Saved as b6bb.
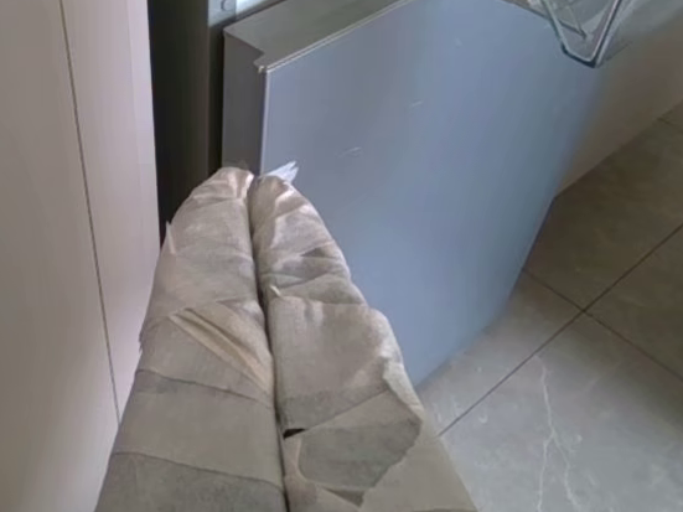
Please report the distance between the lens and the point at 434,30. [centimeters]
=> 68.2
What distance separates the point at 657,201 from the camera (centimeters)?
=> 173.5
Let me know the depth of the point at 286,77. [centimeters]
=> 56.8
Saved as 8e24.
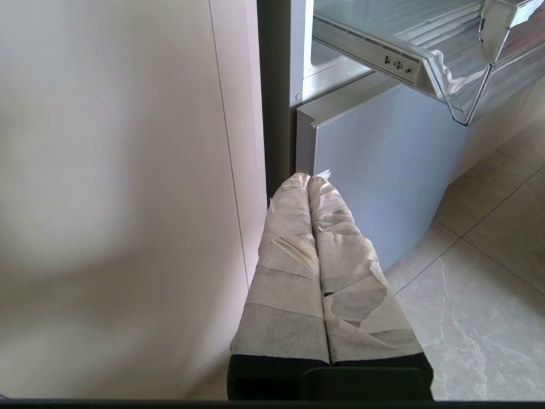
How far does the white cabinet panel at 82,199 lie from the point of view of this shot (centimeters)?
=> 46.6
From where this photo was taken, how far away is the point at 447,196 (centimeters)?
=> 152.8
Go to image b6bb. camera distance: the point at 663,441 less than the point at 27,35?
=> No
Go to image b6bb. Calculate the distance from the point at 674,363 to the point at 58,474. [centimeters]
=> 105.0
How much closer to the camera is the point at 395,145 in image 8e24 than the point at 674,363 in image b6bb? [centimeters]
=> 73.0
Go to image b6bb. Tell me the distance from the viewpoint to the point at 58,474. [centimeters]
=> 83.7
